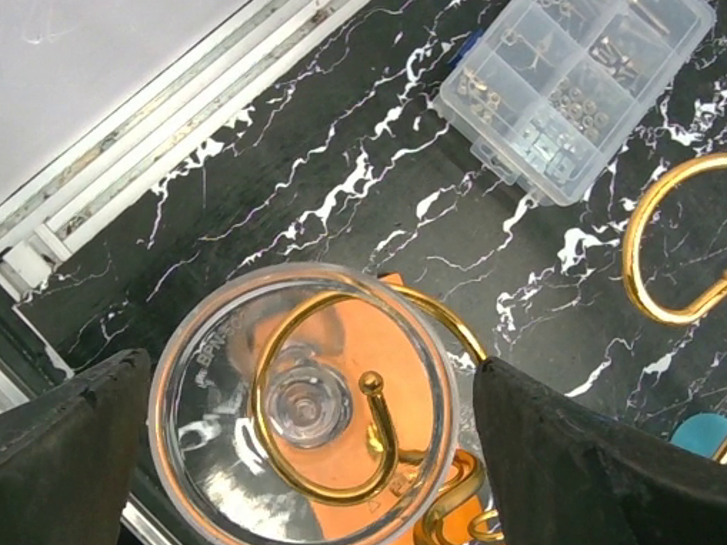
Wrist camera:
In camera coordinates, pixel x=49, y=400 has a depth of 104 millimeters.
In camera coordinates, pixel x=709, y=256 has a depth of 546 millimeters.
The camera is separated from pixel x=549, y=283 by 513 millimeters.
